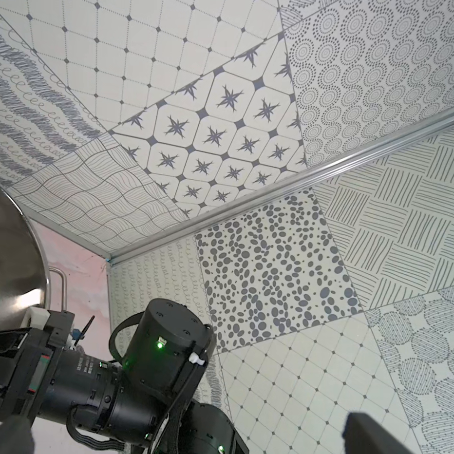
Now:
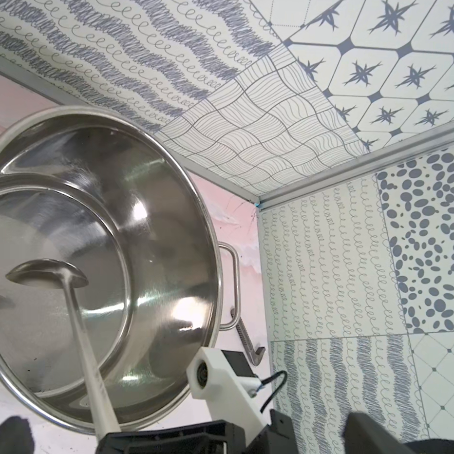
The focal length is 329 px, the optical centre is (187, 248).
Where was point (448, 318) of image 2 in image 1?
[241, 337]
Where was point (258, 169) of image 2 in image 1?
[106, 228]
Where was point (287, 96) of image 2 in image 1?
[118, 169]
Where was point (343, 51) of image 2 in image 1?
[151, 143]
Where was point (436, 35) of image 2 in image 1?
[206, 143]
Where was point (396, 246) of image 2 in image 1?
[209, 288]
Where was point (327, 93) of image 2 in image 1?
[147, 171]
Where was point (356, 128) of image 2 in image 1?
[174, 199]
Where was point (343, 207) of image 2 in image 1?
[174, 260]
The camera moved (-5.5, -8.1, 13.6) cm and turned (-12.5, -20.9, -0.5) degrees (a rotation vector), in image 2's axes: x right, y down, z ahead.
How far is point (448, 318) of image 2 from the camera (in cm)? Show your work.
Same point in image 1: (241, 337)
Lens distortion: small, but non-square pixels can throw off triangulation
Estimated depth ≈ 58.3 cm
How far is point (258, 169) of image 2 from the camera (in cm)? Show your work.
Same point in image 1: (106, 228)
Lens distortion: small, but non-square pixels can throw off triangulation
Estimated depth ≈ 74.7 cm
